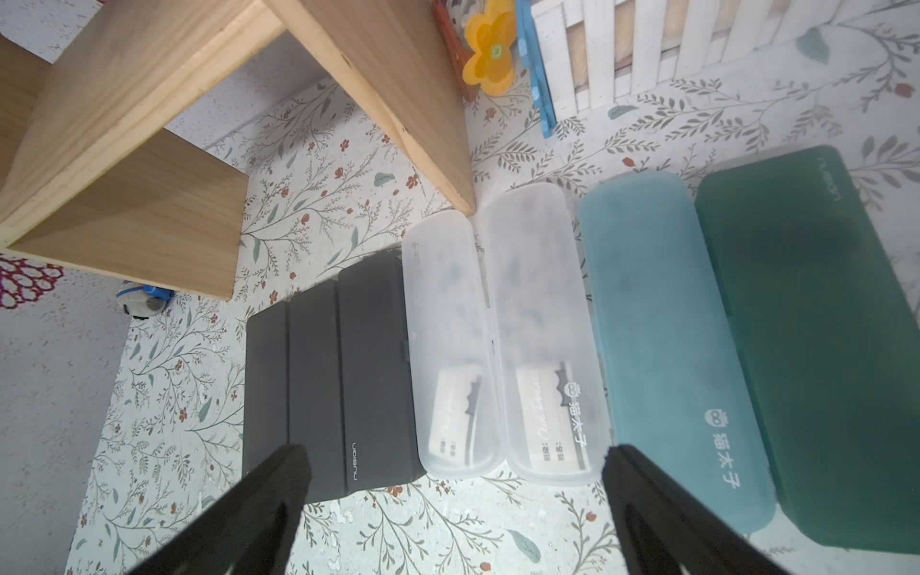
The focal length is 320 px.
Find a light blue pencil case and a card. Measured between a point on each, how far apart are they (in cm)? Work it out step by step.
Light blue pencil case: at (662, 323), depth ≈ 22.3 cm
Card: at (552, 413), depth ≈ 24.4 cm
Offset across the image ≈ 9.6 cm
Depth offset = 24.4 − 22.3 = 2.1 cm
Straight-line distance = √(offset across the image² + depth offset²) = √(9.6² + 2.1²) = 9.8 cm
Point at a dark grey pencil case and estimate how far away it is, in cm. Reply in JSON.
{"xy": [373, 358], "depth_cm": 31.3}
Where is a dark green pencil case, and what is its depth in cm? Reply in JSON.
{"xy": [822, 323], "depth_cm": 17.8}
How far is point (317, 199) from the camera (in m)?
0.436
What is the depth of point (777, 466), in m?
0.175
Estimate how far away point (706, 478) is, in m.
0.191
